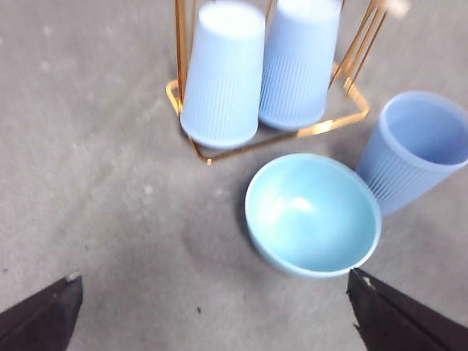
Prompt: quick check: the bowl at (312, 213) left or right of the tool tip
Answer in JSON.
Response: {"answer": "right"}

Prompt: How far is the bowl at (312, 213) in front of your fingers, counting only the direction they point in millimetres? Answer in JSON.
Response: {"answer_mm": 241}

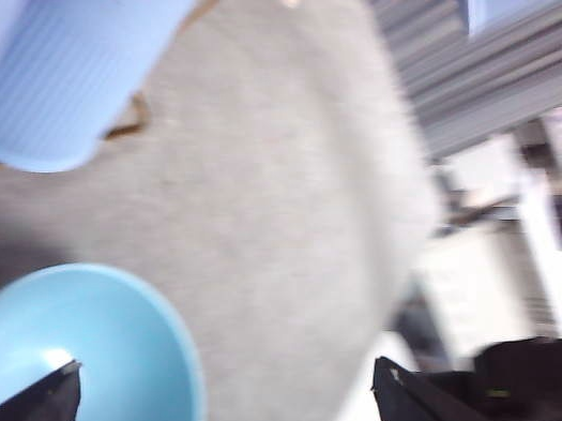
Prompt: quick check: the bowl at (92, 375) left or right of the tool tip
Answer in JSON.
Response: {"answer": "left"}

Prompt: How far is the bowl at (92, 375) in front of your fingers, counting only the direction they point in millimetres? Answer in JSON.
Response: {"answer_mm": 103}

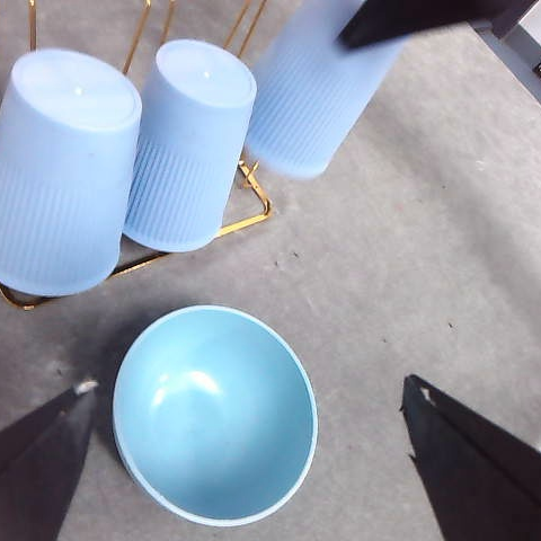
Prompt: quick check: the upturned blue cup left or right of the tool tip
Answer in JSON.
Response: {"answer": "right"}

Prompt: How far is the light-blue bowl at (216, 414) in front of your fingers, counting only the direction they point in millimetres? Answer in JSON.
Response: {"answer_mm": 171}

